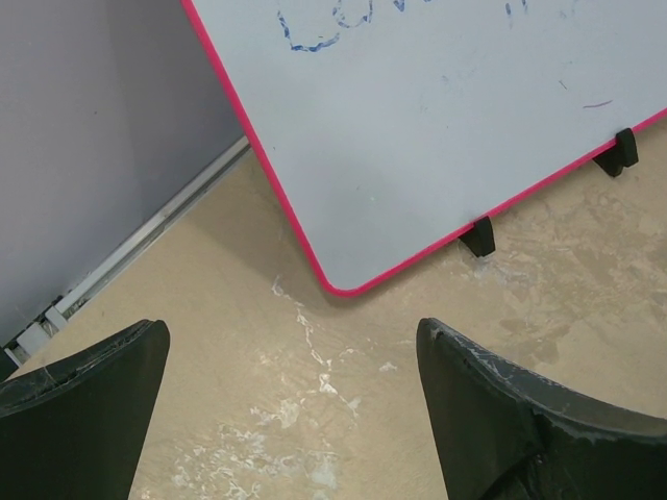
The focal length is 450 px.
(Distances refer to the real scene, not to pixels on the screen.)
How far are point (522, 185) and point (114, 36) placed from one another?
320 mm

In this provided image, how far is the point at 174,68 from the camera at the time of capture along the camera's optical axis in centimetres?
34.8

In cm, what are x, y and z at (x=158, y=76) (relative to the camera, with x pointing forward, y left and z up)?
(34.2, 13.6, 13.5)

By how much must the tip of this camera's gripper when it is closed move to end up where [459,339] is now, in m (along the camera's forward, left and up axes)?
(-0.027, -0.048, 0.003)

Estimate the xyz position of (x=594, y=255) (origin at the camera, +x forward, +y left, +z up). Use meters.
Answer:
(0.380, -0.217, -0.005)

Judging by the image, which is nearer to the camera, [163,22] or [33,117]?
[33,117]

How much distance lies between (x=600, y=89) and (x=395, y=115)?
0.591 feet

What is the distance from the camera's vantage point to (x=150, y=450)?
319 mm

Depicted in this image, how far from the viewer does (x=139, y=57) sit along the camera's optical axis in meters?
0.32

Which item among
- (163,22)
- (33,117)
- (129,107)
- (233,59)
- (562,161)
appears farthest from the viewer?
(562,161)

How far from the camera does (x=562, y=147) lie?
36.6cm

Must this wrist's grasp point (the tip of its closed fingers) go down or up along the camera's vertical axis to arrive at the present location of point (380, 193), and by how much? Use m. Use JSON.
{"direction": "up", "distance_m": 0.067}

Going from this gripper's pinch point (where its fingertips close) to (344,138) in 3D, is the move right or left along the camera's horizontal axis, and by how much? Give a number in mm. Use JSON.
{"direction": "right", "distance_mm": 22}

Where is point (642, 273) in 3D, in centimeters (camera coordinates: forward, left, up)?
(37.4, -25.2, -1.9)

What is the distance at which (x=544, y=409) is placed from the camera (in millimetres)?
75

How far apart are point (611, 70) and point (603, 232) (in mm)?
130

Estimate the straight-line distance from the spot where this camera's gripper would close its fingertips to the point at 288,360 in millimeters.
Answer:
207

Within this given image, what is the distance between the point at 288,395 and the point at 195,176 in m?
0.23

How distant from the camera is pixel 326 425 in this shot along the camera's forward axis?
12.86 inches

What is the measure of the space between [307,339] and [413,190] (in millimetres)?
139

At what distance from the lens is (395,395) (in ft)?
1.10

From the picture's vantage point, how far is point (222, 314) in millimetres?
359

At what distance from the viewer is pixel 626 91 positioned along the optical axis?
371 mm

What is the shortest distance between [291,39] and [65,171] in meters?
0.20

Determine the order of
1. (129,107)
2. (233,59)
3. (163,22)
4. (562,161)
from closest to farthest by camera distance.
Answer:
(233,59) → (163,22) → (129,107) → (562,161)

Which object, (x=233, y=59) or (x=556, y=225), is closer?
(x=233, y=59)
